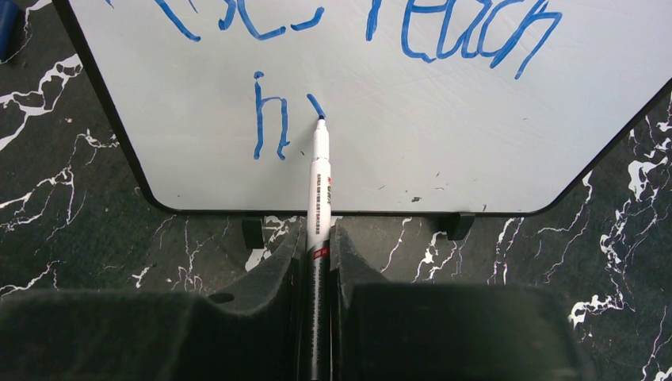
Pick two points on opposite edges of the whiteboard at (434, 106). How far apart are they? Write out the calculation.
Real span ≈ 28.6 cm
Opposite edges: (114, 106), (643, 106)
Span in pixels = 643 − 114 = 529 px
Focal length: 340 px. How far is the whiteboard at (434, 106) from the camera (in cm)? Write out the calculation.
Distance from the camera = focal length × real span / span in pixels = 340 × 28.6 / 529 = 18.4 cm
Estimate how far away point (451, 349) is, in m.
0.03
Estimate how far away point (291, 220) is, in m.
0.27
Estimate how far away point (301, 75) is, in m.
0.16
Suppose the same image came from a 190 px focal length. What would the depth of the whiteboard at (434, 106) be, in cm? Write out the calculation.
Distance from the camera = focal length × real span / span in pixels = 190 × 28.6 / 529 = 10.3 cm
